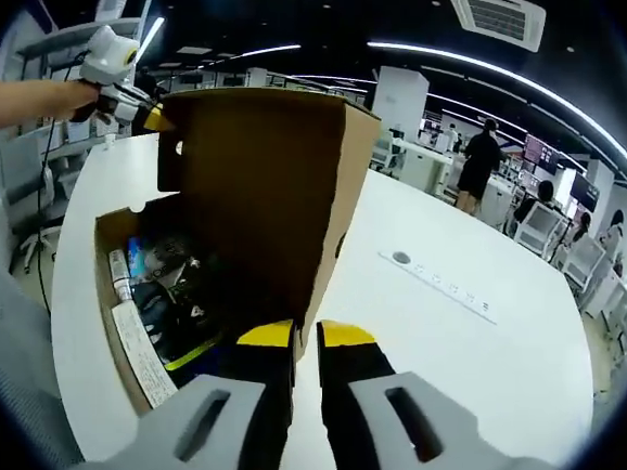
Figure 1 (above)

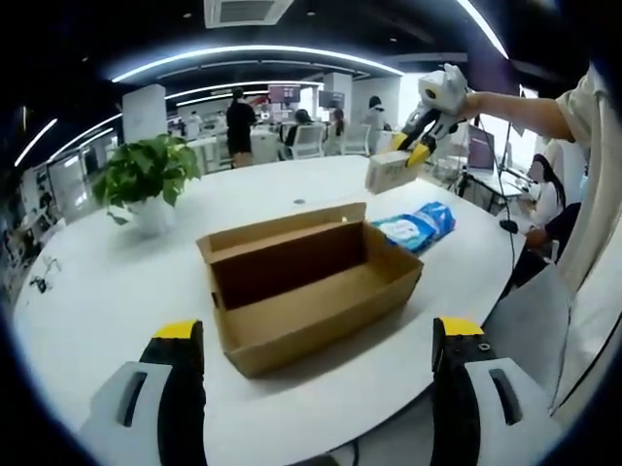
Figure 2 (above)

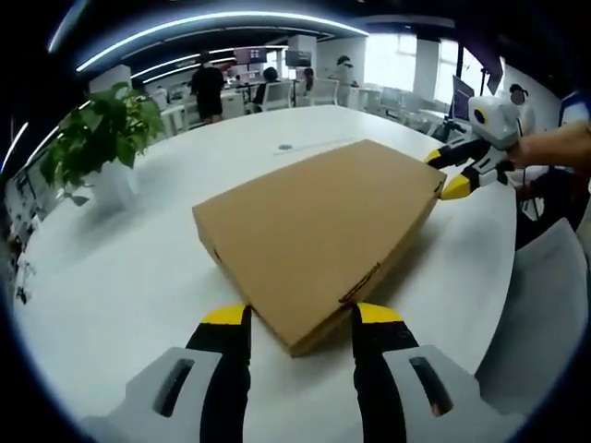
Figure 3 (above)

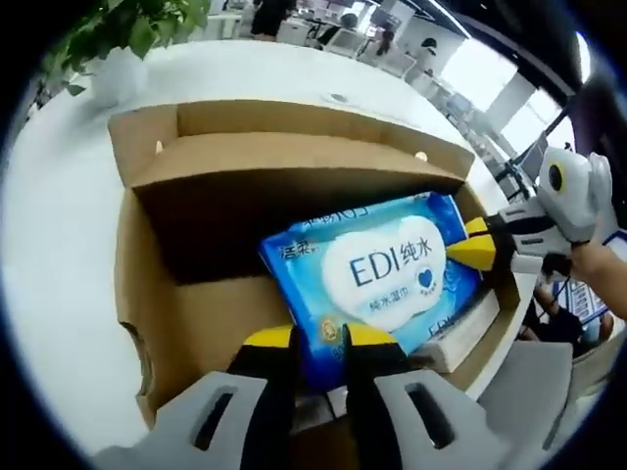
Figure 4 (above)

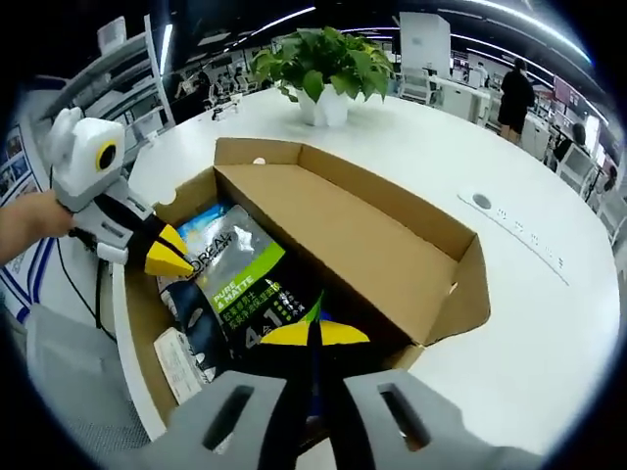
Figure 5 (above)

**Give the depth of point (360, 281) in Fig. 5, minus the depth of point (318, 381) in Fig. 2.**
-0.10 m

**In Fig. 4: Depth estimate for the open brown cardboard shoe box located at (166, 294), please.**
About 0.10 m

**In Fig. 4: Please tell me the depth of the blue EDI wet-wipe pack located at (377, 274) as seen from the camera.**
About 0.13 m

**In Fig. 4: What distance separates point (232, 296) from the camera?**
About 0.14 m

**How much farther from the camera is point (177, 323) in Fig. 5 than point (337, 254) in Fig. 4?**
0.05 m

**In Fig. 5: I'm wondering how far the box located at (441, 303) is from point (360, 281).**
About 0.06 m

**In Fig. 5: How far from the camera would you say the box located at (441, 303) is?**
About 0.12 m

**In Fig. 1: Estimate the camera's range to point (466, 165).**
About 2.11 m

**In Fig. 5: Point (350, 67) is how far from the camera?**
About 0.37 m

